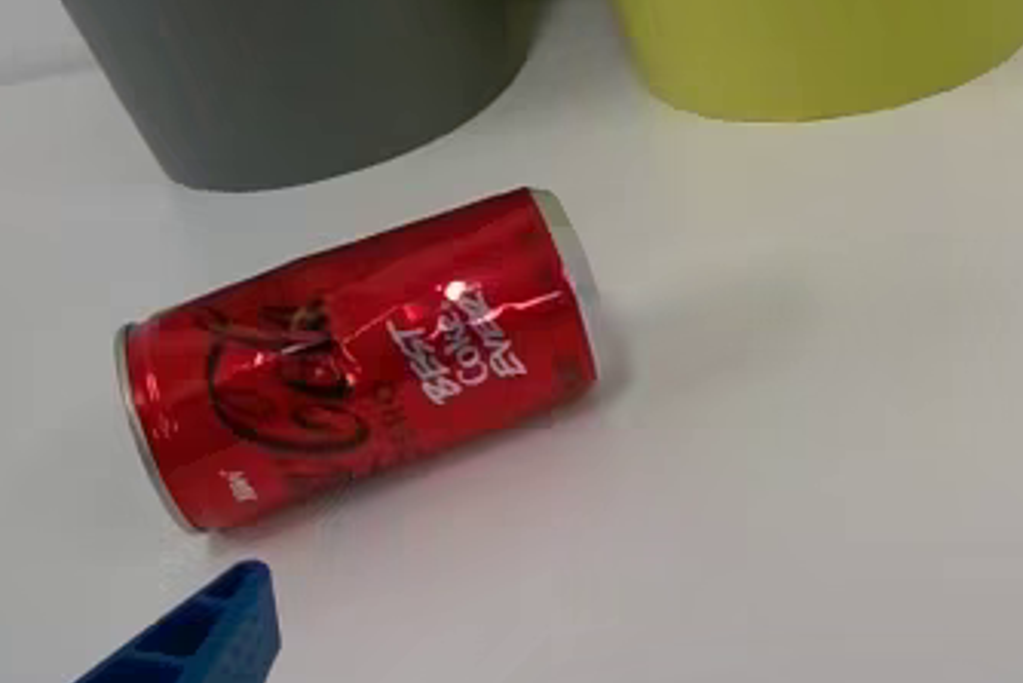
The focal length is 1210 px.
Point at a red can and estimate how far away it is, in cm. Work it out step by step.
Location: (301, 378)
Edges: (139, 441), (588, 276)
Size in the image = √((588 - 139)² + (441 - 276)²) = 478 px
Real size ≈ 10.2 cm
Depth = focal length × real size / size in the image = 1210 × 10.2 / 478 = 25.8 cm
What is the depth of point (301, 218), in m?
0.422
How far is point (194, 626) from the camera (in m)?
0.149
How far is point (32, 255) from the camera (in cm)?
44.0
